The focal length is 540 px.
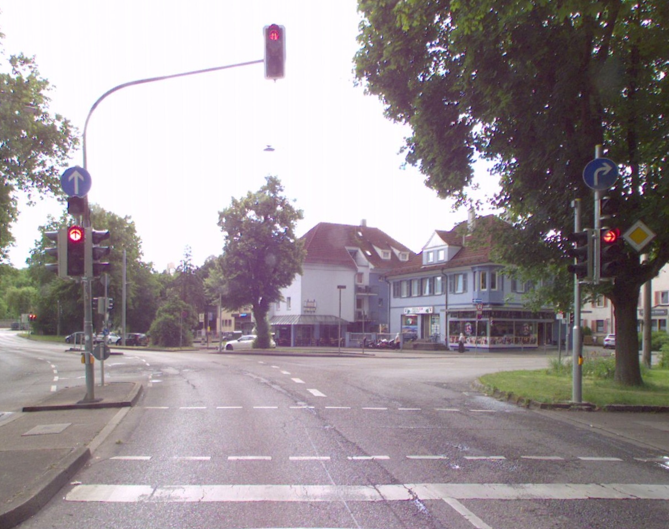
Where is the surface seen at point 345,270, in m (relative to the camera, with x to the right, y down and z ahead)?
(0.91, 0.73, 58.98)

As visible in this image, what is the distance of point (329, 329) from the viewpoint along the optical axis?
197 ft

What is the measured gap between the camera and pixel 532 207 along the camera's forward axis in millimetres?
17888

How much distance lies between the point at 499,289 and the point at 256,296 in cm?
1975

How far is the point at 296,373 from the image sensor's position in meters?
18.2

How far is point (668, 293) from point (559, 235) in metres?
46.0

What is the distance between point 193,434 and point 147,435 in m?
0.66

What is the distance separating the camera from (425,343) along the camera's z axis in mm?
48259

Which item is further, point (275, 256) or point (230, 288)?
point (230, 288)

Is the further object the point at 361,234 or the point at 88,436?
the point at 361,234

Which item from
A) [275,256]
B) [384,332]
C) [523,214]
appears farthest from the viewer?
[384,332]

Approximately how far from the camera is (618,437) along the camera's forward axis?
7.85 metres

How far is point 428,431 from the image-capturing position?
309 inches

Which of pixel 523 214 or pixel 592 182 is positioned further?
pixel 523 214

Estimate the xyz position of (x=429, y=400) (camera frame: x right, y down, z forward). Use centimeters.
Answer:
(203, 295, 1181)

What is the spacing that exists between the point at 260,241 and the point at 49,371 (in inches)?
724

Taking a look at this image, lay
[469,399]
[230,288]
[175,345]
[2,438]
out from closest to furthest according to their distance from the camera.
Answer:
1. [2,438]
2. [469,399]
3. [230,288]
4. [175,345]

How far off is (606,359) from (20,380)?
64.0ft

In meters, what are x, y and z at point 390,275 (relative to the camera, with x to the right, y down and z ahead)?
(5.29, 1.22, 54.79)

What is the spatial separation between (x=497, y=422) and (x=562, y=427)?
949 mm

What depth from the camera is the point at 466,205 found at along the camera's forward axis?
1701cm

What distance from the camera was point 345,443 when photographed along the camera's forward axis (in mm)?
6907

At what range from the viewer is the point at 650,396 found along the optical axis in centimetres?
1252
